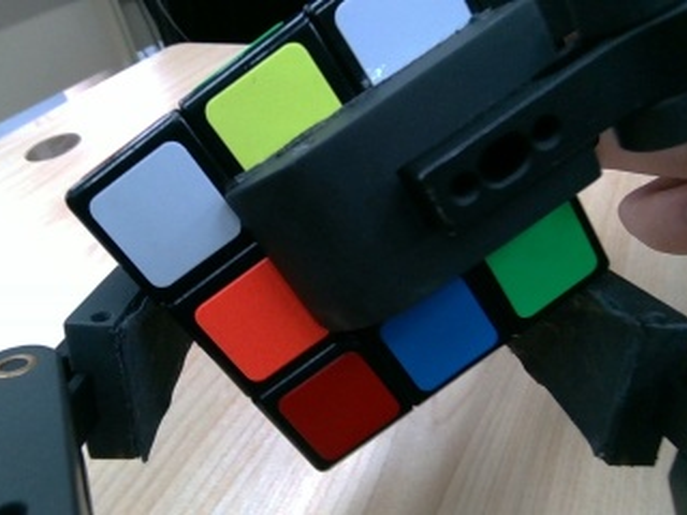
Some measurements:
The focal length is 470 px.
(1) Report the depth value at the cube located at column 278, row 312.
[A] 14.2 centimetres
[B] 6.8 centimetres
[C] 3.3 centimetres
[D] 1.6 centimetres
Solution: [B] 6.8 centimetres
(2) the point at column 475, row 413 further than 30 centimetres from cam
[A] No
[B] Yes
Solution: [A] No
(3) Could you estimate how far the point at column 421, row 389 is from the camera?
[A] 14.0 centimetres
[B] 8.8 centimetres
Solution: [B] 8.8 centimetres
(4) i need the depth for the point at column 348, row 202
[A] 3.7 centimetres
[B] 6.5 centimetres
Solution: [B] 6.5 centimetres
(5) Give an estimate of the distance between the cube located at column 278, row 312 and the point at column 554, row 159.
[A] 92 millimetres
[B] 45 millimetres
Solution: [B] 45 millimetres
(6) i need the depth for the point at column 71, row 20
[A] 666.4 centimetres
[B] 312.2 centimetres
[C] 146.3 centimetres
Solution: [C] 146.3 centimetres
